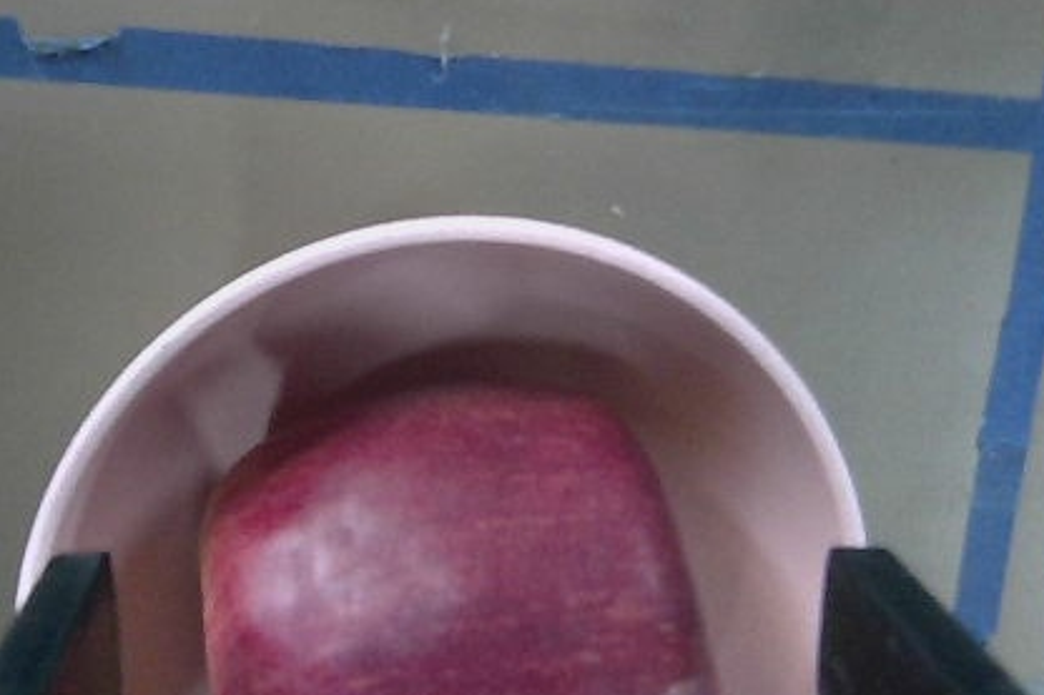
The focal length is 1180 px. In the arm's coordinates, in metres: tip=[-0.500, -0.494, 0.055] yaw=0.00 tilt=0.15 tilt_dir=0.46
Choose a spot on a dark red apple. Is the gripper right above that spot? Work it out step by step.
Dark red apple: pixel (460, 638)
Where the gripper would land: (463, 591)
Offset right in the image ≈ -0.002 m
Offset up in the image ≈ -0.003 m
Image right, in the arm's axes = (cos(yaw), sin(yaw)) = (cos(0.00), sin(0.00)) = (1.000, 0.000)
Image up, in the arm's axes = (-sin(yaw), cos(yaw)) = (0.000, 1.000)
Move = offset right × image right + offset up × image up = -0.002 × (1.000, 0.000) + (-0.003) × (0.000, 1.000) = (-0.002, -0.003) m
Goal = tip + move = (-0.500, -0.494) + (-0.002, -0.003) = (-0.502, -0.497) m
Length of the move = √((-0.002)² + (-0.003)²) = 0.004 m
Lined up (within 0.02 m)? 0.004 < 0.02, so yes
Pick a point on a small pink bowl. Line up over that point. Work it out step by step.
Small pink bowl: pixel (161, 385)
Where the gripper would land: (463, 591)
Offset right in the image ≈ -0.041 m
Offset up in the image ≈ 0.026 m
Image right, in the arm's axes = (cos(yaw), sin(yaw)) = (cos(0.00), sin(0.00)) = (1.000, 0.000)
Image up, in the arm's axes = (-sin(yaw), cos(yaw)) = (0.000, 1.000)
Move = offset right × image right + offset up × image up = -0.041 × (1.000, 0.000) + 0.026 × (0.000, 1.000) = (-0.041, 0.026) m
Goal = tip + move = (-0.500, -0.494) + (-0.041, 0.026) = (-0.541, -0.468) m
Length of the move = √((-0.041)² + 0.026²) = 0.049 m
Already lined up (within 0.02 m)? 0.049 ≥ 0.02, so no
